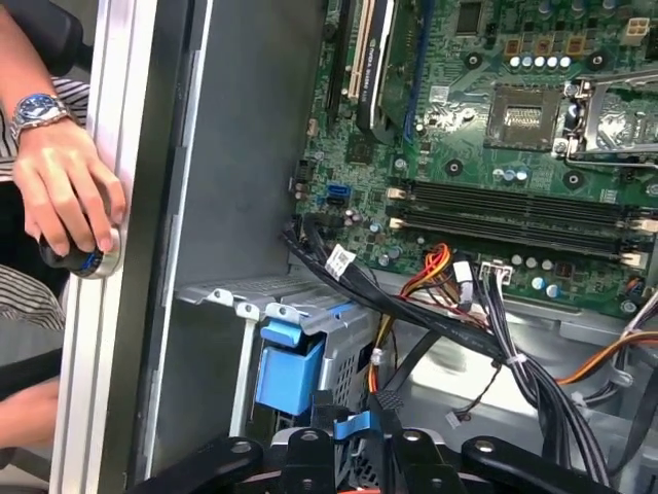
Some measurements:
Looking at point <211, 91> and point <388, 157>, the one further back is point <388, 157>.
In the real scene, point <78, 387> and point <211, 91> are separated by 0.413 metres, point to point.
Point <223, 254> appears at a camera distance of 0.263 metres.
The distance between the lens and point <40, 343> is 1.676 metres.
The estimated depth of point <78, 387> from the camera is 0.469 metres.
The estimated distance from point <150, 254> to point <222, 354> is 0.115 metres.
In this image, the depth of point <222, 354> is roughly 0.281 metres.
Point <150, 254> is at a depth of 0.190 metres.
